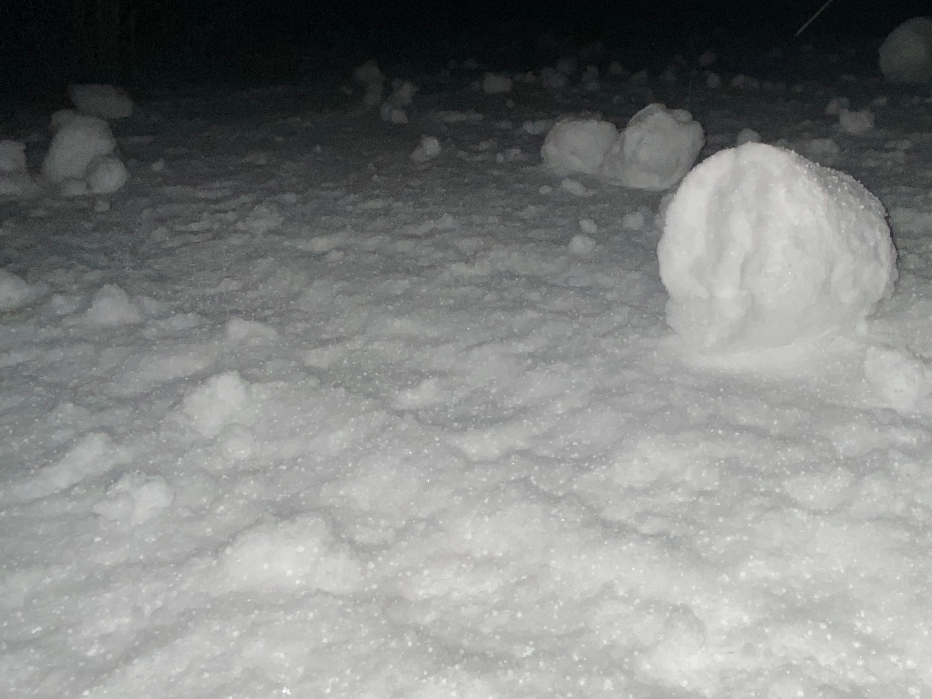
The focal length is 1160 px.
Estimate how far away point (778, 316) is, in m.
1.743
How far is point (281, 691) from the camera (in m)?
1.166
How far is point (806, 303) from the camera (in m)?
1.737
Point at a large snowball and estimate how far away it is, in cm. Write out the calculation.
Position in the image: (772, 252)
Edges: (660, 260), (892, 243)
Size in the image = √((892 - 660)² + (260 - 243)²) = 233 px
Actual size ≈ 35.0 cm
Depth = focal length × actual size / size in the image = 1160 × 35.0 / 233 = 174.2 cm
